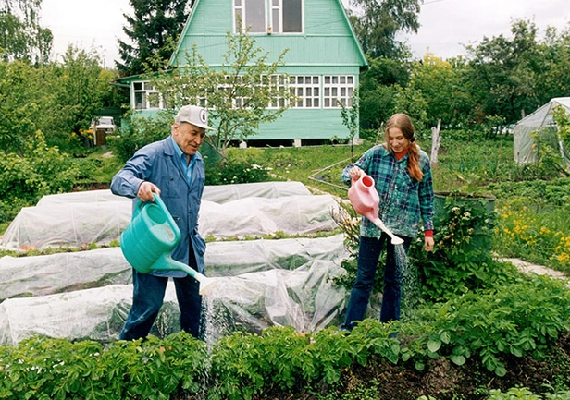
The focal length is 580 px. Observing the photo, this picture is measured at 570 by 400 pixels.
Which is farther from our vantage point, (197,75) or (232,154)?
(232,154)

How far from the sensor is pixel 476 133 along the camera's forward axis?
1871 cm

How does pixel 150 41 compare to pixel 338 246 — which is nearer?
pixel 338 246

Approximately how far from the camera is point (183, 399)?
279 centimetres

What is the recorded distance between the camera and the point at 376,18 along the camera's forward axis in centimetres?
2961

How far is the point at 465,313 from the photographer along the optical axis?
9.86 feet

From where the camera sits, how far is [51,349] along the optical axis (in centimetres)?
266

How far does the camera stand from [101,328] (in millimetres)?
3817

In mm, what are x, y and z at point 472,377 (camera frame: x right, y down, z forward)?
(963, 914, 3019)

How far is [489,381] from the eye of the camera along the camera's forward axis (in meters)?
2.99

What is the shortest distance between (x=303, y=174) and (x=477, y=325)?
10.0m

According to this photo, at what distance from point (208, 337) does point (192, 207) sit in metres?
0.91

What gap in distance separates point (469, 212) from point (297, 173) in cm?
910

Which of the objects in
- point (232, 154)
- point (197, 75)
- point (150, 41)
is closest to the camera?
point (197, 75)

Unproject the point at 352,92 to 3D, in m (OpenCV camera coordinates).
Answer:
(2.08, -3.32, 18.20)

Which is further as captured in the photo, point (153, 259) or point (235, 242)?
point (235, 242)

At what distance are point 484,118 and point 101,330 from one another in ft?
63.3

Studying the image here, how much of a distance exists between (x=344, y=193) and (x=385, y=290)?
6709 millimetres

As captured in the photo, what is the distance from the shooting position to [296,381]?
295cm

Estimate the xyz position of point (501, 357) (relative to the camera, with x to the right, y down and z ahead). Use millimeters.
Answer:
(1124, 819, 3060)

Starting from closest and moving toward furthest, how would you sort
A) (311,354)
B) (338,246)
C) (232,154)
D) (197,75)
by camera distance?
(311,354)
(338,246)
(197,75)
(232,154)

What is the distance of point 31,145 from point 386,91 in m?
14.7

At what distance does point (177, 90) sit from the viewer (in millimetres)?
11369
